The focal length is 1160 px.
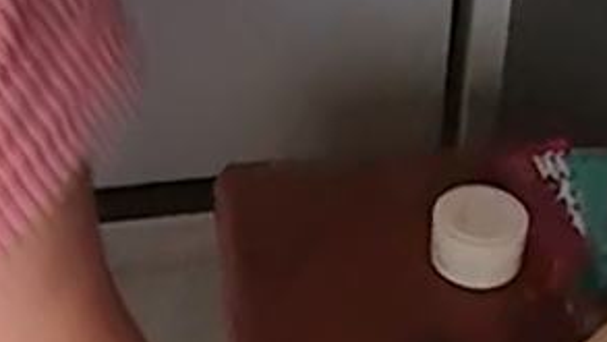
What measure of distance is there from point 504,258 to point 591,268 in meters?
0.07

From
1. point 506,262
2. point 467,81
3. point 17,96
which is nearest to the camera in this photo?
point 17,96

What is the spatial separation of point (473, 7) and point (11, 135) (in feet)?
4.57

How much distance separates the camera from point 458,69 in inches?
64.81

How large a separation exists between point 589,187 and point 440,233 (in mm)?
133

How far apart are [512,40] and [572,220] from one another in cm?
62.8

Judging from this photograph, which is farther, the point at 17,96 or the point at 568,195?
the point at 568,195

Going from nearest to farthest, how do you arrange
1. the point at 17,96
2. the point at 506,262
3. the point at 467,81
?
the point at 17,96, the point at 506,262, the point at 467,81

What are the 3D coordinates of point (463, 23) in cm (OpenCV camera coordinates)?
(22.6, -20.9, 163.4)

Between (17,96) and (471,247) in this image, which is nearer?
(17,96)

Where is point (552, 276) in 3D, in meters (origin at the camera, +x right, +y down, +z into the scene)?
(0.201, 0.085, 0.935)

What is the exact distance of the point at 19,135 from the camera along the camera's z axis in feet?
0.85

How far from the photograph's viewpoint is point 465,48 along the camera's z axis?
163.5 centimetres

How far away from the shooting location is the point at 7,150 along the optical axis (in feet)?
0.85

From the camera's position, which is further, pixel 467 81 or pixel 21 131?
pixel 467 81

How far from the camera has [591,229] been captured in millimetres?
944

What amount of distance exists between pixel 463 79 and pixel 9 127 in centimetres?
142.3

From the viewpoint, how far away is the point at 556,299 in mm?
921

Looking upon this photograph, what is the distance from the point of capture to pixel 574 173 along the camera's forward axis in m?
0.98

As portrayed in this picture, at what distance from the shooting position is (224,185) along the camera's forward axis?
41.08 inches

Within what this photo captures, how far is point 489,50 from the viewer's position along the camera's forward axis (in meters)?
1.58

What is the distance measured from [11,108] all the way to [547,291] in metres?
0.74

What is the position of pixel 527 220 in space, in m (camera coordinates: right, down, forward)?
(0.183, 0.041, 0.944)
